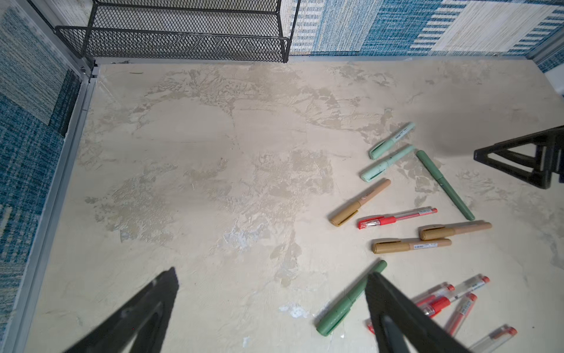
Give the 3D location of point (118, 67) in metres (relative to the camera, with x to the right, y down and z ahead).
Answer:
(-0.309, -0.195, 0.400)

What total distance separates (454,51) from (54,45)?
944mm

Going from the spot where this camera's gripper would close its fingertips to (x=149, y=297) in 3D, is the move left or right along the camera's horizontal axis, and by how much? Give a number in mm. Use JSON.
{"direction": "left", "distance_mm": 47}

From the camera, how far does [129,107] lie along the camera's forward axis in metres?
0.37

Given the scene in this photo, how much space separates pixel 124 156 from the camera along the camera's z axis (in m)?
0.33

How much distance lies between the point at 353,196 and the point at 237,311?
0.24 meters

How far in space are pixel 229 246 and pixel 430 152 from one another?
0.42 meters

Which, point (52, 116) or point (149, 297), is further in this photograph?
point (52, 116)

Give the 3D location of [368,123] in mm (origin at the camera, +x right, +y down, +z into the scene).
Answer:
(202, -92, 408)

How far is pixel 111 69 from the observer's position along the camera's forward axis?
15.63 inches

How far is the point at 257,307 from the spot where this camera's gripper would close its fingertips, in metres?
0.21

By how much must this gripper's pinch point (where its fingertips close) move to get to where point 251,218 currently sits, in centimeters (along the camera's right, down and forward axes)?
(-3.0, 1.9, 21.7)

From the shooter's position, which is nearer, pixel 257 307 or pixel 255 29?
pixel 257 307

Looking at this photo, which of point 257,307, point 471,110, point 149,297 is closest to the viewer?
point 149,297

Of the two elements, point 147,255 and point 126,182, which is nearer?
point 147,255

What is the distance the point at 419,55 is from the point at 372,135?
343 mm

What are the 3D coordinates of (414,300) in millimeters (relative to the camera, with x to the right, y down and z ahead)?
(211, 178, 289)

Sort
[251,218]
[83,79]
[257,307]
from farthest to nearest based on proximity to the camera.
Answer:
[83,79] → [251,218] → [257,307]

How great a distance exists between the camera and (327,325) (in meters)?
0.26

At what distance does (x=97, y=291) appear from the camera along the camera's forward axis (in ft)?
0.84

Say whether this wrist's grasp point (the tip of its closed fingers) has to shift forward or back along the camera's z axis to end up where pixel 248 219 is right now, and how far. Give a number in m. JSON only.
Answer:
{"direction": "forward", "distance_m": 0.215}

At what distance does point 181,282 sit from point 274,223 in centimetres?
14.9

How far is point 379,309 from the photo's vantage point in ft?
0.28

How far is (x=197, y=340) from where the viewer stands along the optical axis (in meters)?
0.25

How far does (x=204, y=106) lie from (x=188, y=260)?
257 mm

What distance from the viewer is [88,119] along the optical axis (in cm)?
34.9

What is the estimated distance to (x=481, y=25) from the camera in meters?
0.49
